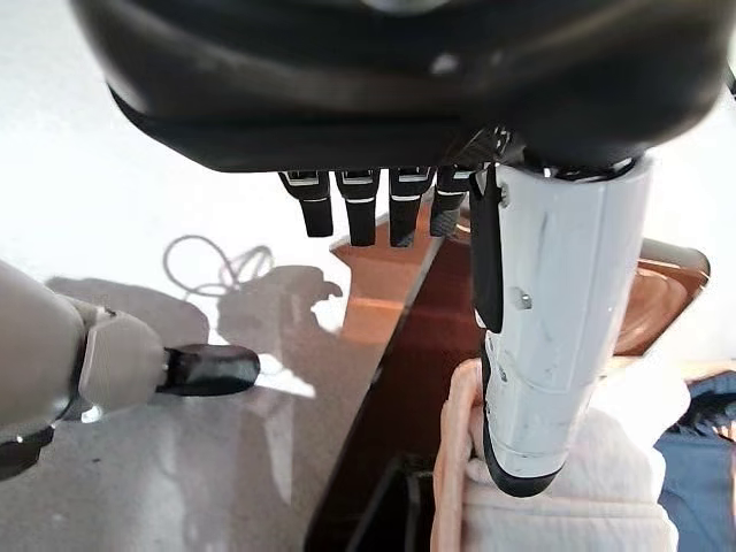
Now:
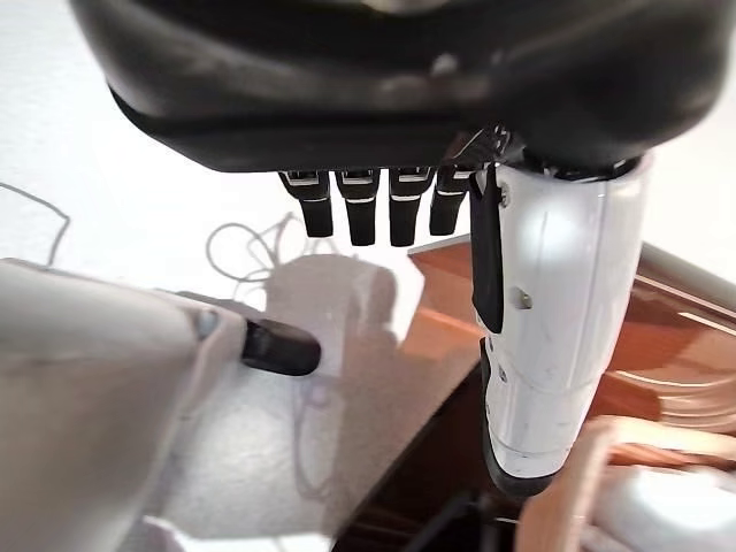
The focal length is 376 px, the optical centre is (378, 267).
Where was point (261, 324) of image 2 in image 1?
[187, 351]
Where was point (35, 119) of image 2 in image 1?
out of view
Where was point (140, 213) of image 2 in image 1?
[28, 257]
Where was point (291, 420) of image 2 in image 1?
[239, 438]
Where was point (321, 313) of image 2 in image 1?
[252, 323]
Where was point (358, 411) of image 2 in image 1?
[307, 411]
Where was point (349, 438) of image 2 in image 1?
[303, 440]
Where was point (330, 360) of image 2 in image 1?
[270, 367]
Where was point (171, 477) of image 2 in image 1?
[121, 527]
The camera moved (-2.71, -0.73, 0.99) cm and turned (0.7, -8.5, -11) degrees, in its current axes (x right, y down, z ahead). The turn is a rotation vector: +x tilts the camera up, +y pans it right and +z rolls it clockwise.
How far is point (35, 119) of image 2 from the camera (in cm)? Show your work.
Match in image 1: out of view, so can't triangulate
Estimated depth ≈ 50.1 cm
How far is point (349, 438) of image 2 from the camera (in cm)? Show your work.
Match in image 1: (303, 440)
Lens distortion: small
With the camera's turn undone = (303, 440) rotated by (-0.7, 8.5, 11) degrees = (328, 429)
Parallax in x = 328 − 349 = -21 px
Pixels from centre = 328 − 378 = -50 px
Depth = (focal length × move right − pixels from centre × move ahead) ÷ parallax = (376 × (-2.71) − (-50) × 0.99) ÷ (-21) = (-1018.96 − (-49.5)) ÷ (-21) = -969.46 ÷ (-21) = 46.2 cm
